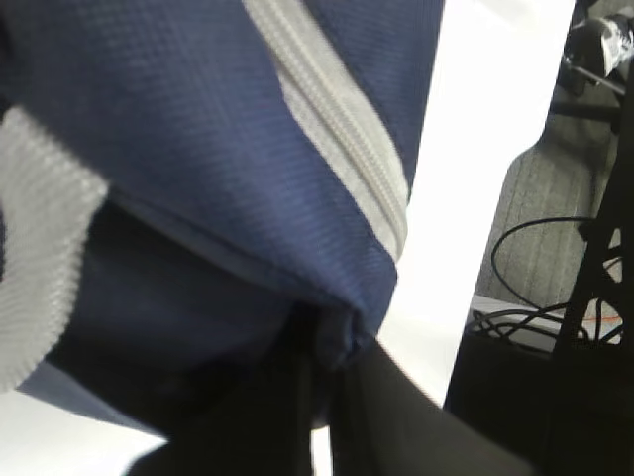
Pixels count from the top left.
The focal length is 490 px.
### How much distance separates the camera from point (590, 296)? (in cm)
61.0 cm.

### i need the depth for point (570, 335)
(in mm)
661 mm.

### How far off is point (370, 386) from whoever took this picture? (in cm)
8.0 cm.

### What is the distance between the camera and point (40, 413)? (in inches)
9.5 in.

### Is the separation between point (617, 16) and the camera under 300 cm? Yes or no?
Yes.

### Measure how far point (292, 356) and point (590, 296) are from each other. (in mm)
628 mm.

